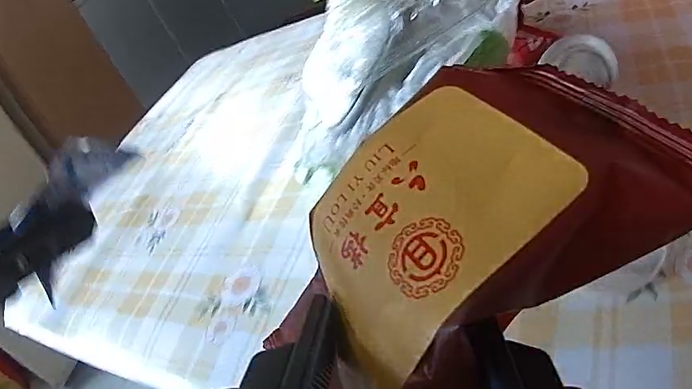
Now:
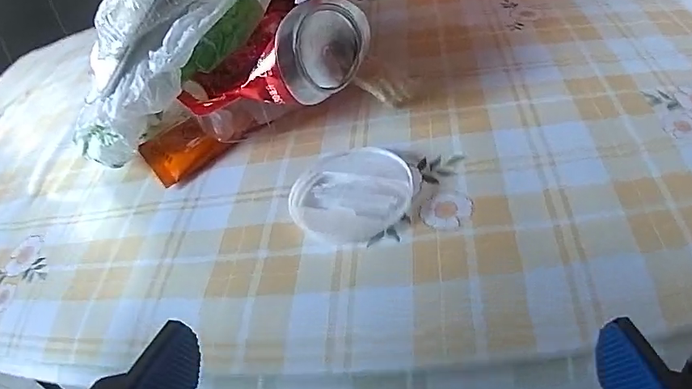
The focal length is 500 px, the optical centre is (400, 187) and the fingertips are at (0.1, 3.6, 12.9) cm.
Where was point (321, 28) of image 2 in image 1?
[579, 72]
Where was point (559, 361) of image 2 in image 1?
out of view
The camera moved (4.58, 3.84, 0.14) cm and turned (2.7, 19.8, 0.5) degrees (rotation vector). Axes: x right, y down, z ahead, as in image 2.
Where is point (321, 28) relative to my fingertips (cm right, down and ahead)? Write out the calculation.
Match in image 1: (579, 72)
Lens distortion: too large to triangulate
Depth ≈ 26.3 cm
Right of the camera ≈ -4.4 cm
Down from the camera ≈ -8.7 cm
Offset = (right, down, depth) - fingertips = (-4.4, -8.7, 26.3) - (0.1, 3.6, 12.9) = (-4.5, -12.3, 13.4) cm
If I closed now, would that point be between the fingertips? no
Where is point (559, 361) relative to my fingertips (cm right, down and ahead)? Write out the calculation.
Match in image 1: out of view, so can't triangulate
Depth ≈ 18.3 cm
Right of the camera ≈ 6.3 cm
Down from the camera ≈ 6.9 cm
Offset = (right, down, depth) - fingertips = (6.3, 6.9, 18.3) - (0.1, 3.6, 12.9) = (6.2, 3.3, 5.4) cm
If I closed now, would that point be between the fingertips? no
